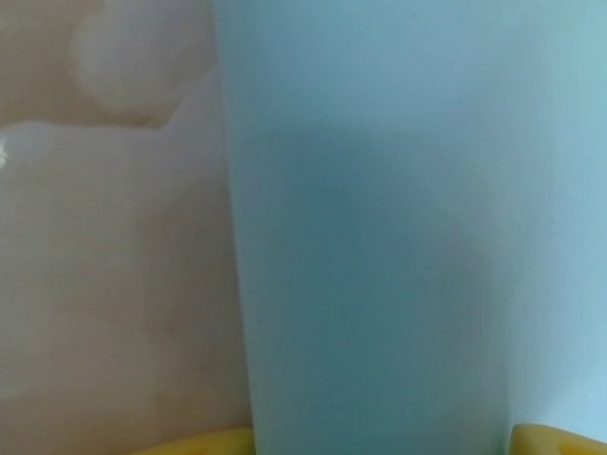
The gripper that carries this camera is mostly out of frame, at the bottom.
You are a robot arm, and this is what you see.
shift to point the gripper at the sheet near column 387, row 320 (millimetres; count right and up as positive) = 1, 21
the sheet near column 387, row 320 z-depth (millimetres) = 90
